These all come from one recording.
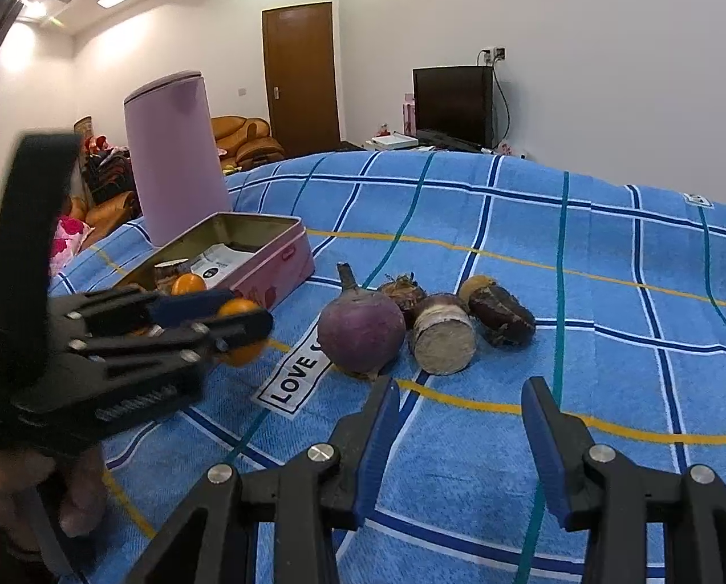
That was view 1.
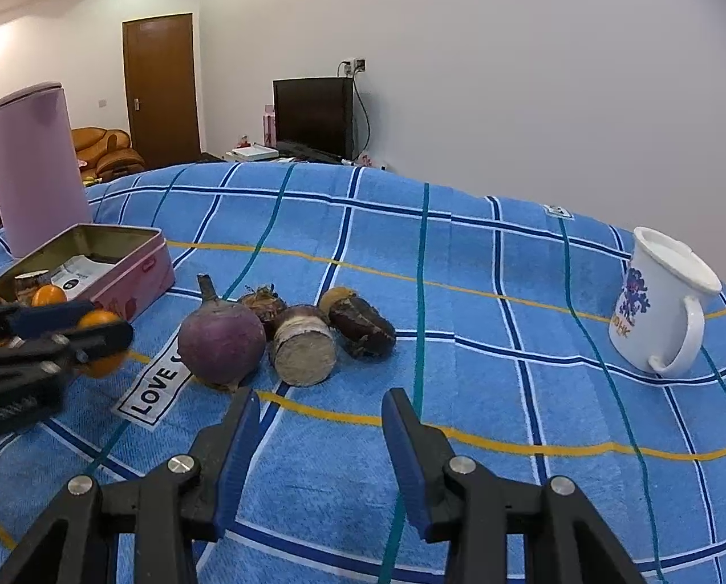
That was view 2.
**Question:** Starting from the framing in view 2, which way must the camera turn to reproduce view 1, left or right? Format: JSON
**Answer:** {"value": "left"}

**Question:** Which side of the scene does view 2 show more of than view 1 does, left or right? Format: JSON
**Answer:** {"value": "right"}

